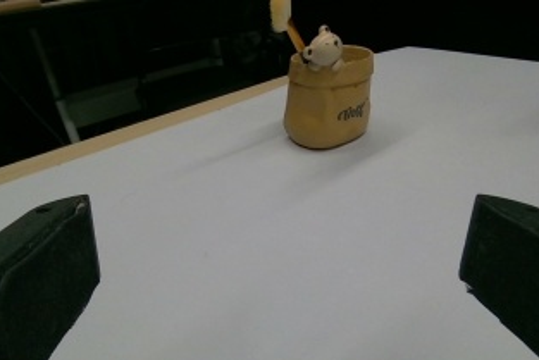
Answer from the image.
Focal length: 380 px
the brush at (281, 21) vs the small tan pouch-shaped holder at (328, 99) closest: brush
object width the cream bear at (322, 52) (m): 0.032
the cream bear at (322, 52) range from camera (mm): 301
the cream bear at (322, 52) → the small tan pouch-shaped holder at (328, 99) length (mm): 41
